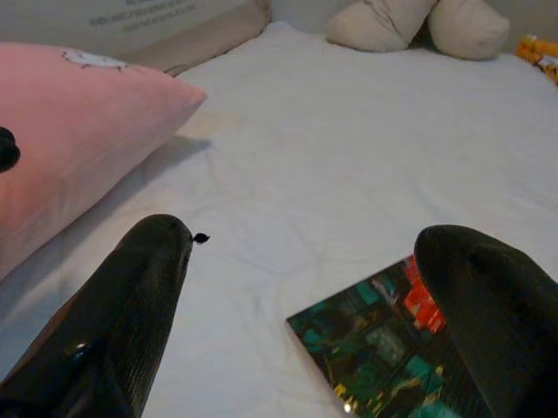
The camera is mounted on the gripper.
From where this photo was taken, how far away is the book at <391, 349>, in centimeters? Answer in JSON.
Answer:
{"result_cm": 26.3}
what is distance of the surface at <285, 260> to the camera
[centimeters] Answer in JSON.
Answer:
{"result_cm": 33.6}
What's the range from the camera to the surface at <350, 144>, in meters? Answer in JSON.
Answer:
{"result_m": 0.528}
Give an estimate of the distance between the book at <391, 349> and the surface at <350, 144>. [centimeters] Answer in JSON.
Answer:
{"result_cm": 33.2}
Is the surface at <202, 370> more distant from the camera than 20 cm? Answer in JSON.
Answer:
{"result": true}
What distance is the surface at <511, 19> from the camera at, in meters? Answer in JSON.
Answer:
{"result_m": 0.972}
